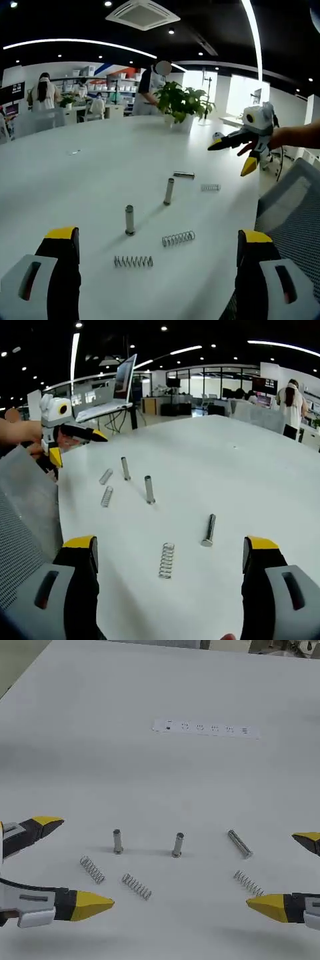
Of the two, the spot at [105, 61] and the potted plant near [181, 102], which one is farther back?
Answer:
spot at [105, 61]
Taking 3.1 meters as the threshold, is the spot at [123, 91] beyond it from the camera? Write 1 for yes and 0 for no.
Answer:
1
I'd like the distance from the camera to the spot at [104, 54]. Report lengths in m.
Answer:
3.80
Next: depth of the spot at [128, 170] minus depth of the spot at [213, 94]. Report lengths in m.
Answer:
-4.25
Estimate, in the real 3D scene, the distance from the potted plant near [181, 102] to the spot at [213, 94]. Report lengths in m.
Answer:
4.75
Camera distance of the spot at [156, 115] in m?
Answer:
1.60
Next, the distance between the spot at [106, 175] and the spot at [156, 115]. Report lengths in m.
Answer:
1.38
